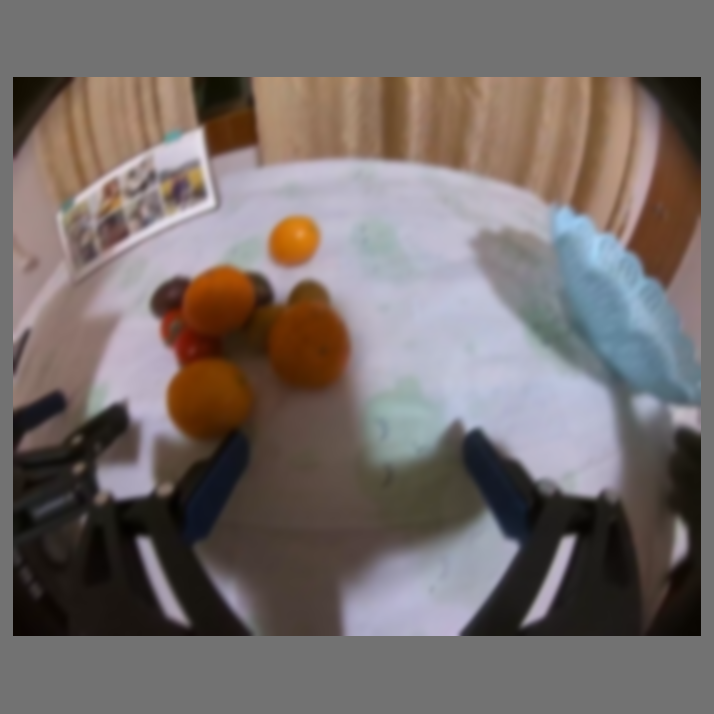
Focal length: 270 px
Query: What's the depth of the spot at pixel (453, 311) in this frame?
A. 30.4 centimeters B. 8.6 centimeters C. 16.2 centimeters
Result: C
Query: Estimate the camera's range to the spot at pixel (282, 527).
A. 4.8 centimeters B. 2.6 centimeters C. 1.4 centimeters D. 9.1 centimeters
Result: D
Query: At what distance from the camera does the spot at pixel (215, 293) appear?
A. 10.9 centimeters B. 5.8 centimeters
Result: A
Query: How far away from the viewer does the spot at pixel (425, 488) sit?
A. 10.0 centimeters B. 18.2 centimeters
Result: A
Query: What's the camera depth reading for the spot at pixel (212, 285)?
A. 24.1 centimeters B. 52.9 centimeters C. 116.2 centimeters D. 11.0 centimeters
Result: D
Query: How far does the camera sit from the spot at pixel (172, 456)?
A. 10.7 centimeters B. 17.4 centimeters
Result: A
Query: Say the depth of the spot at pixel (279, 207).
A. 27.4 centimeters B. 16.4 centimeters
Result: A
